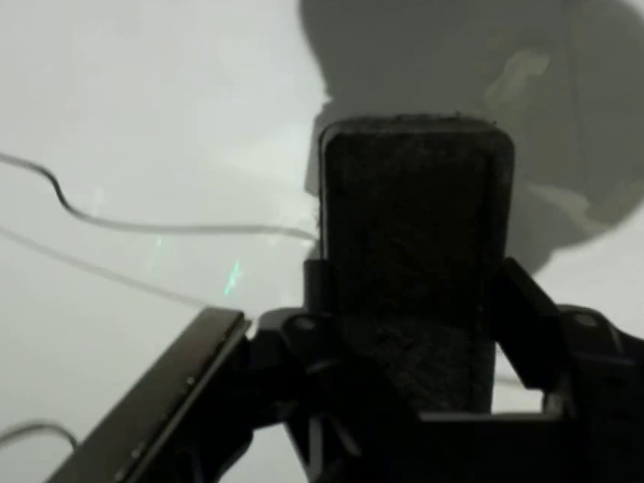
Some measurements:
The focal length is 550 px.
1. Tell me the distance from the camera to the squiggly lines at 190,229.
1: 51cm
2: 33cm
2: 33cm
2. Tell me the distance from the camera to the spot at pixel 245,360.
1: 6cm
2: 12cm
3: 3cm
2: 12cm
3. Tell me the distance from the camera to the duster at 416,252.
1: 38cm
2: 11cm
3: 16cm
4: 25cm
3: 16cm
